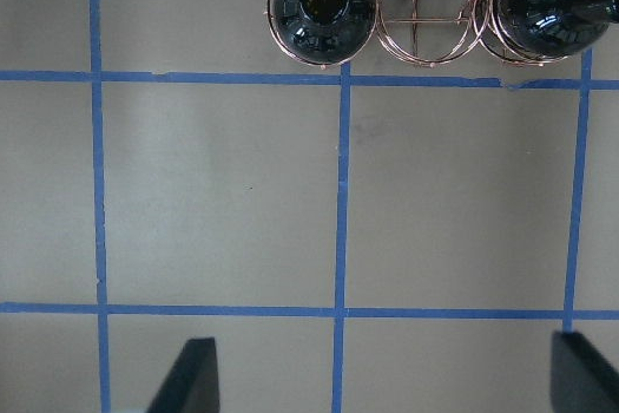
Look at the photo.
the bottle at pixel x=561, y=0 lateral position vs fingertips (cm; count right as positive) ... +12.8
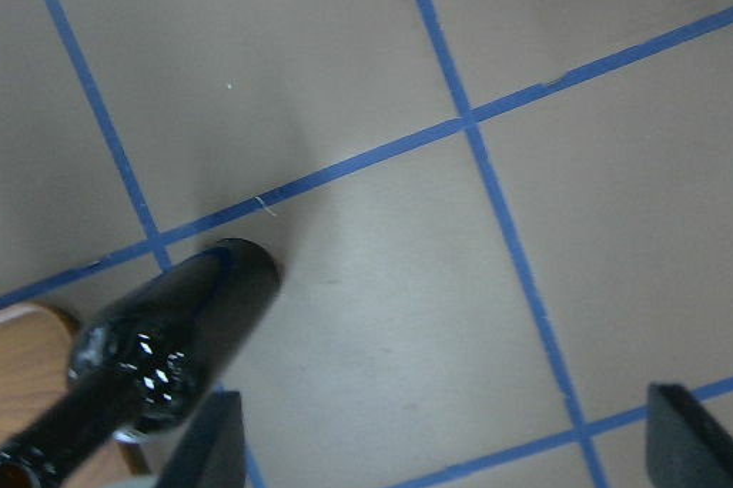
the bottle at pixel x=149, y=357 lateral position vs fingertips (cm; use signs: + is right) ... -12.5
